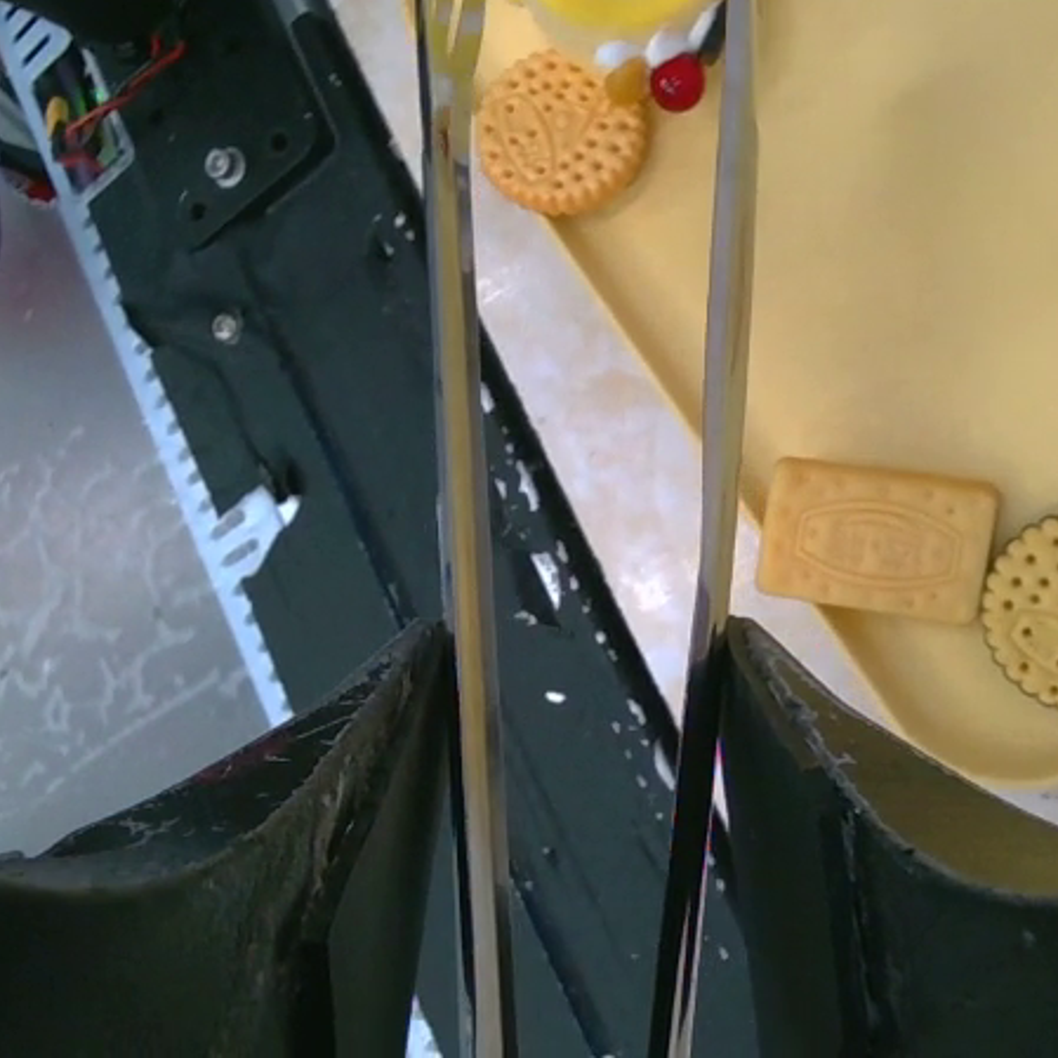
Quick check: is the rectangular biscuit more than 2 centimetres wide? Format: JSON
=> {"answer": true}
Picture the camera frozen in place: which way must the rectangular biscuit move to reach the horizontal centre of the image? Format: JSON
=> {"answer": "left"}
